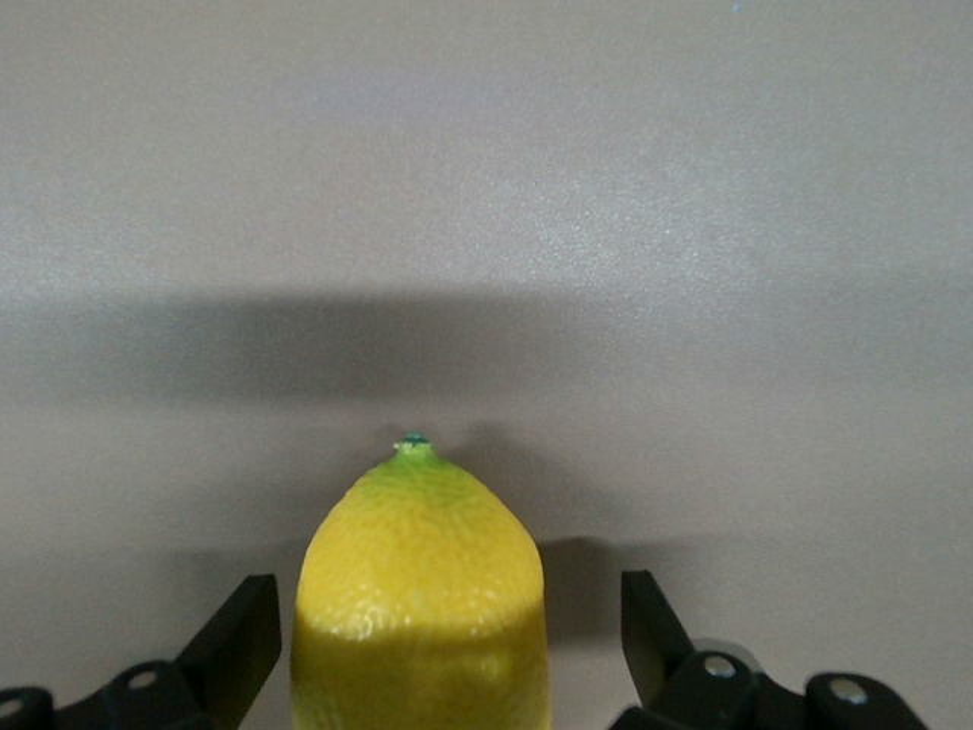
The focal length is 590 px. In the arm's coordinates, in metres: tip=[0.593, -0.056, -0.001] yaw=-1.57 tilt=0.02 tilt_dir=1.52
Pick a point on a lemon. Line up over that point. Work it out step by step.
Lemon: at (420, 634)
Spot straight below the gripper: (451, 581)
Offset right in the image ≈ -0.002 m
Offset up in the image ≈ 0.014 m, after correcting for the viewing angle (in raw pixels, the point is below the landing spot)
Image right, in the arm's axes = (cos(yaw), sin(yaw)) = (cos(-1.57), sin(-1.57)) = (0.001, -1.000)
Image up, in the arm's axes = (-sin(yaw), cos(yaw)) = (1.000, 0.001)
Move = offset right × image right + offset up × image up = -0.002 × (0.001, -1.000) + 0.014 × (1.000, 0.001) = (0.014, 0.002) m
Target = tip + move = (0.593, -0.056) + (0.014, 0.002) = (0.607, -0.054) m
Length of the move = √(0.014² + 0.002²) = 0.014 m
Lined up to begin with (within 0.02 m)? 0.014 < 0.02, so yes
